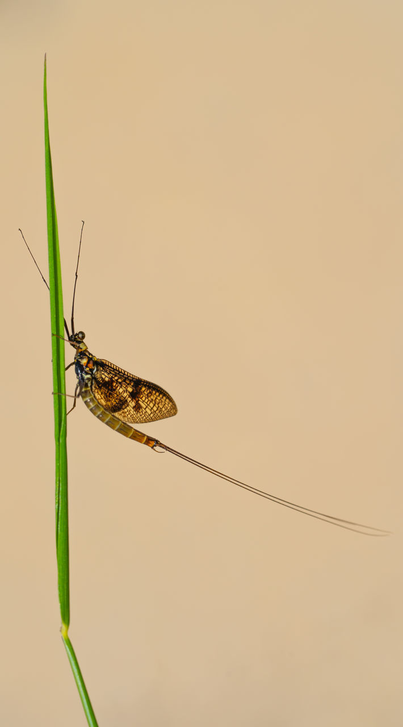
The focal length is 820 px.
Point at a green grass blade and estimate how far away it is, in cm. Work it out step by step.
Position in the image: (57, 381)
Endpoints: (43, 75), (65, 625)
Apparent span = sqrt((65 - 43)^2 + (625 - 75)^2) = 550 px
Real span: about 7.6 cm
Depth = focal length * real span / apparent span = 820 * 7.6 / 550 = 11.3 cm
